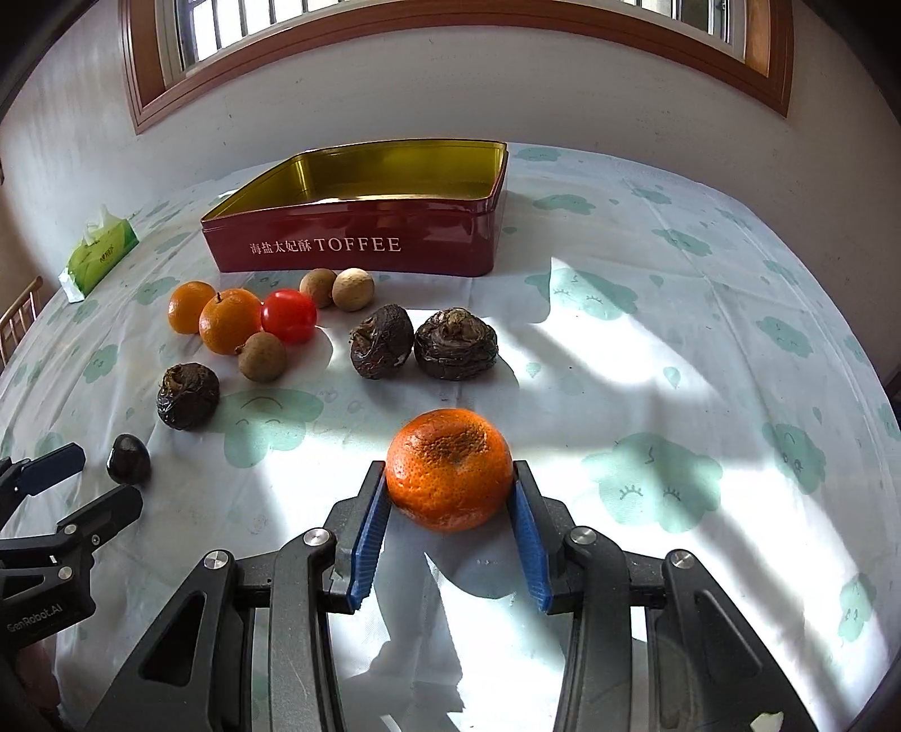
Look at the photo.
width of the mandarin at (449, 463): 3.9cm
